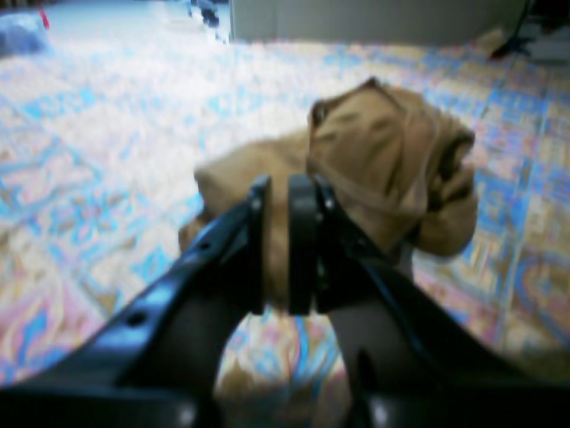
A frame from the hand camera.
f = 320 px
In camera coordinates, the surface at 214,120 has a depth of 16.9 inches.
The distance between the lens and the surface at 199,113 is 17.6 inches.
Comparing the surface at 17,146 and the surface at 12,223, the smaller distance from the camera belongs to the surface at 12,223.
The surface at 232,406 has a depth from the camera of 6.9 inches.
